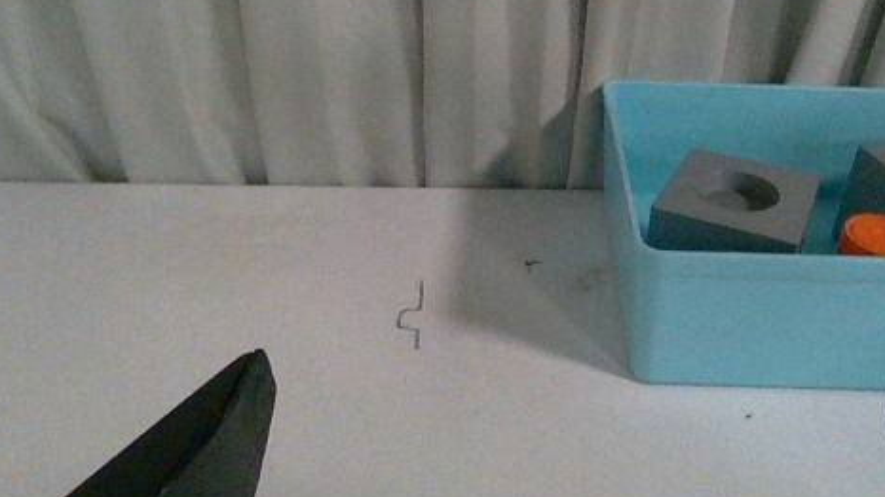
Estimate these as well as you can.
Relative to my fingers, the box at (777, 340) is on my right.
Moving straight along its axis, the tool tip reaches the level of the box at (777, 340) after 26.1 cm.
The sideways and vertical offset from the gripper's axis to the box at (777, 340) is 15.4 cm right and 22.0 cm down.
